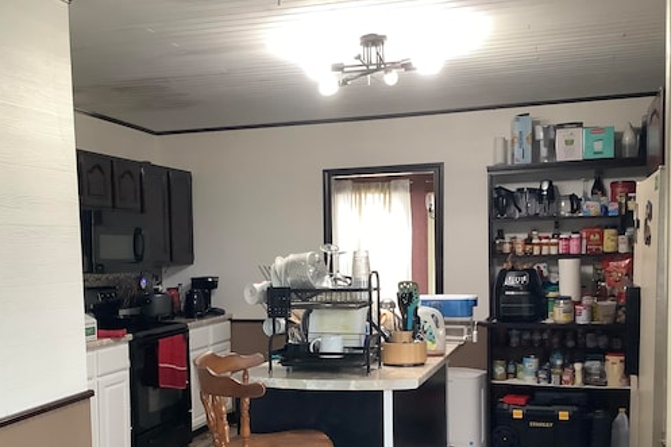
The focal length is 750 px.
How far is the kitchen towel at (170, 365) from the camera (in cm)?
512.5
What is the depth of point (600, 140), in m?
5.129
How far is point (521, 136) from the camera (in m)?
5.340
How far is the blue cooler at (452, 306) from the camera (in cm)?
435.2
